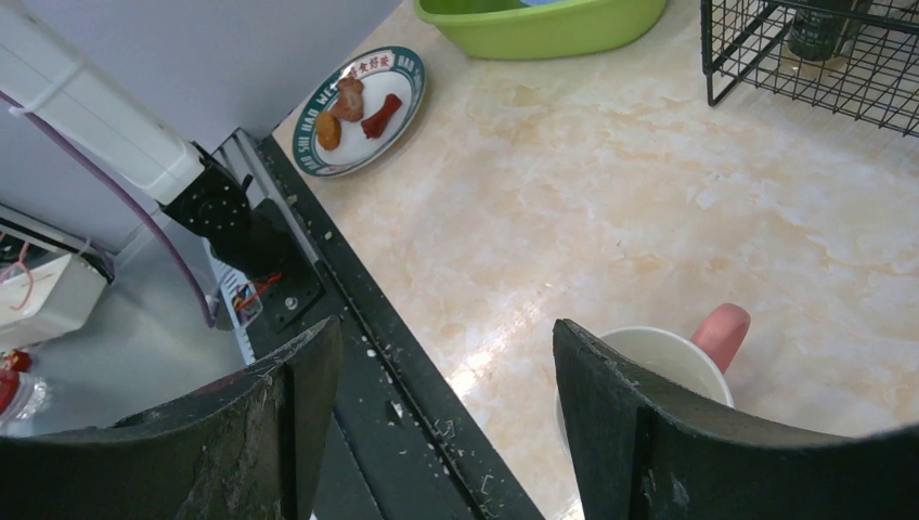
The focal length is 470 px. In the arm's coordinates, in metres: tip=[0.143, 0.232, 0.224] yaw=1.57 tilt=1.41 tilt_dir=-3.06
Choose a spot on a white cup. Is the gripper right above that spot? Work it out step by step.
White cup: pixel (661, 351)
Going straight down, the gripper lands at: (591, 437)
Offset right in the picture ≈ 0.057 m
Offset up in the picture ≈ 0.023 m
Picture right, in the arm's axes = (cos(yaw), sin(yaw)) = (cos(1.57), sin(1.57)) = (0.001, 1.000)
Picture up, in the arm's axes = (-sin(yaw), cos(yaw)) = (-1.000, 0.001)
Move = offset right * picture right + offset up * picture up = 0.057 * (0.001, 1.000) + 0.023 * (-1.000, 0.001) = (-0.023, 0.057) m
Goal = tip + move = (0.143, 0.232) + (-0.023, 0.057) = (0.120, 0.289) m
Distance to move = sqrt((-0.023)^2 + 0.057^2) = 0.061 m
Lined up (within 0.02 m)? 0.061 >= 0.02, so no
